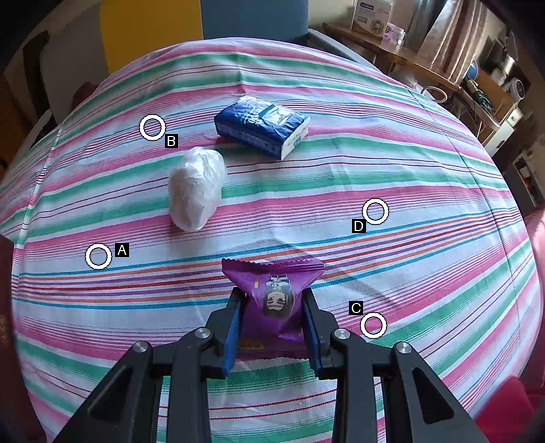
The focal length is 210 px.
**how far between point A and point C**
Close to 0.218 metres.

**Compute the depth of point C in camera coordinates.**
0.122 metres from the camera.

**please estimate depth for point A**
The depth is 0.130 metres.

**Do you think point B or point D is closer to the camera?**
It looks like point D is nearer.

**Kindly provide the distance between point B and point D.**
My estimate is 0.252 metres.

